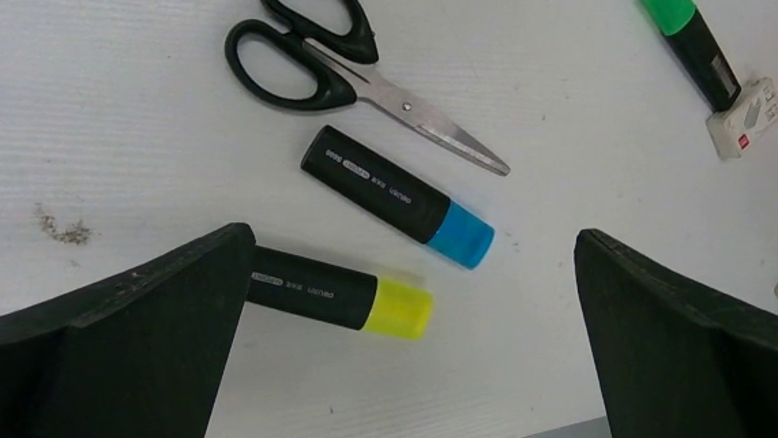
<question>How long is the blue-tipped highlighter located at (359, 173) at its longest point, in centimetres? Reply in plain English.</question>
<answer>Tip to tip, the blue-tipped highlighter located at (359, 173) measures about 10.6 cm.</answer>
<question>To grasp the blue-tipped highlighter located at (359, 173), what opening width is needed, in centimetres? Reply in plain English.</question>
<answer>The breadth of the blue-tipped highlighter located at (359, 173) is about 2.6 cm.</answer>
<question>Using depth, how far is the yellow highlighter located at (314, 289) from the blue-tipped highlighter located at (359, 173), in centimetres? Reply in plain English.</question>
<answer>Measured point to point, the yellow highlighter located at (314, 289) and the blue-tipped highlighter located at (359, 173) are 5.7 cm apart.</answer>
